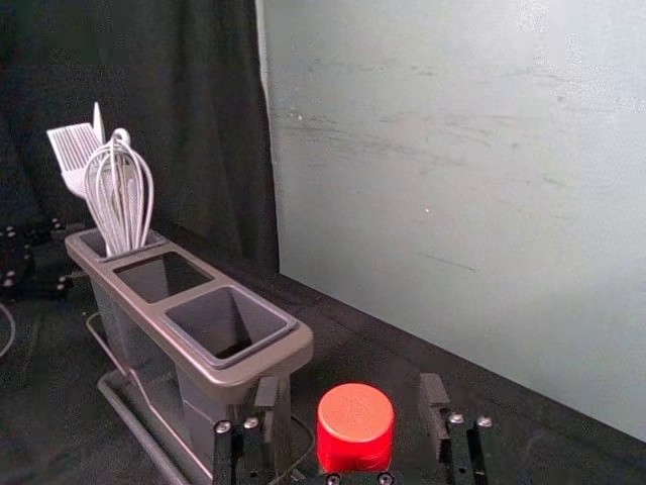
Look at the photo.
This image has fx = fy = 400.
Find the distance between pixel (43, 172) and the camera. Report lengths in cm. around 75.8 cm
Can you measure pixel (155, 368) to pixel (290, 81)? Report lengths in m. around 0.689 m
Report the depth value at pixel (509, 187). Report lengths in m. around 0.624 m
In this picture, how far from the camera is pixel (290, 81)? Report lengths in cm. around 85.1 cm
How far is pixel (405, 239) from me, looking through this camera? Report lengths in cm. around 78.6 cm
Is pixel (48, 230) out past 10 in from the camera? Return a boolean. true
